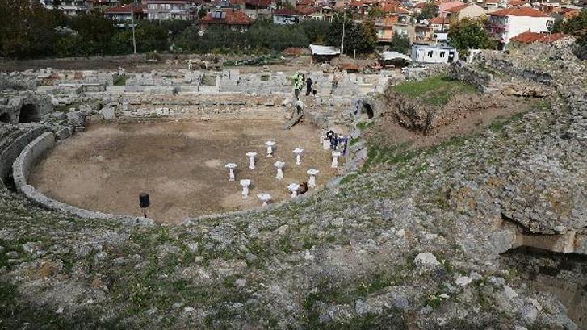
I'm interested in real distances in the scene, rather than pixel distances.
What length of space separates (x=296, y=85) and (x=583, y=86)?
18.3 metres

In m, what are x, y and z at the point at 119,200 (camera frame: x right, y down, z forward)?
(-6.95, 1.42, 20.02)

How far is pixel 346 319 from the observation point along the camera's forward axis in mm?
9777

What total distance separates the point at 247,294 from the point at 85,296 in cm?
327

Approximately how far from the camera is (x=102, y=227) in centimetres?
1462

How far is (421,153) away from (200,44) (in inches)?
1990

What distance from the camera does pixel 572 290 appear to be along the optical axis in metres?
13.0

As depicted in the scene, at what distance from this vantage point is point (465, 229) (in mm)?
13016

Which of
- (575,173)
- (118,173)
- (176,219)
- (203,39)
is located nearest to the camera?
(575,173)

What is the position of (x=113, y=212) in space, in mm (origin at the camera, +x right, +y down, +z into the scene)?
(-6826, 1806, 18960)

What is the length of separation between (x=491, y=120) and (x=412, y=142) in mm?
3166

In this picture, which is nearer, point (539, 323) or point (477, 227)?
point (539, 323)

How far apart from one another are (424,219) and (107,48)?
55612 mm

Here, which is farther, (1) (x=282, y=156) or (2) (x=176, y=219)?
(1) (x=282, y=156)

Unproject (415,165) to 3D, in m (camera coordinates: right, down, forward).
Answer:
(4.33, 0.00, 17.82)

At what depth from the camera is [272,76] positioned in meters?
40.9

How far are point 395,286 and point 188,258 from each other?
4.73 m

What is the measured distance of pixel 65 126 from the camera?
28.1 metres

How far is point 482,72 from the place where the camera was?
23.4 meters

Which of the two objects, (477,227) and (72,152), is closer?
(477,227)

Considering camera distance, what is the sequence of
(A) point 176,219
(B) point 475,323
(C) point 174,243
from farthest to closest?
(A) point 176,219 > (C) point 174,243 > (B) point 475,323

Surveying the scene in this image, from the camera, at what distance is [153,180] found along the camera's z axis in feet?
72.1

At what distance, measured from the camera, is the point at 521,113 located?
1946 centimetres
